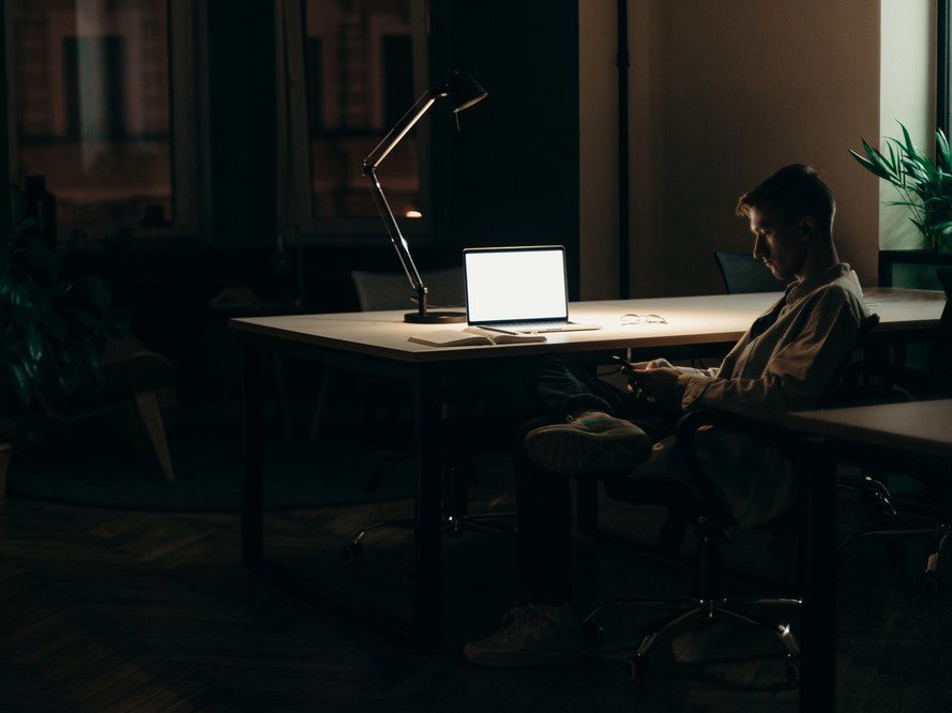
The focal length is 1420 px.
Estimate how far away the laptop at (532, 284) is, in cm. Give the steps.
Edges: (463, 251), (601, 327)
Actual span ≈ 45.8 cm
Span in the image = √((601 - 463)² + (327 - 251)²) = 158 px
Depth = focal length · actual span / span in the image = 1420 · 45.8 / 158 = 411.6 cm
